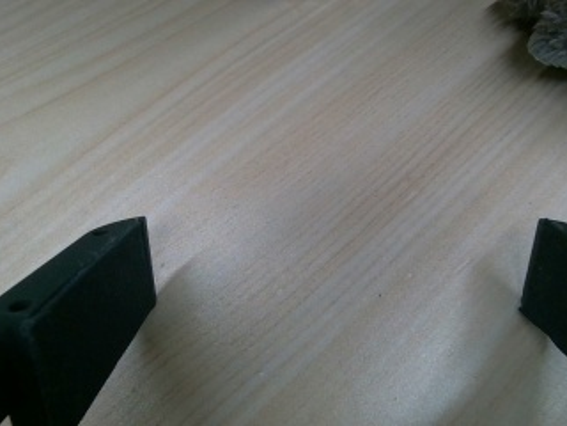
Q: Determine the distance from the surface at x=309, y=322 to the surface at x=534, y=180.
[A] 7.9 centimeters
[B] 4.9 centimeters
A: A
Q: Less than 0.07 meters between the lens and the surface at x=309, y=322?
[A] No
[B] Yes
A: A
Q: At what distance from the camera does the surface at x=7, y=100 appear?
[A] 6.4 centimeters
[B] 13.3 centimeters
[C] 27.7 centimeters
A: B
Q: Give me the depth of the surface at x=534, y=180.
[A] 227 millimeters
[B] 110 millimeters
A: B
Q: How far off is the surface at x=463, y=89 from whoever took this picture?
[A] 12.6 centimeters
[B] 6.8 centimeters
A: A
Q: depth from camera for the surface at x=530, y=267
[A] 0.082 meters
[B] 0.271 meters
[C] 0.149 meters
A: A
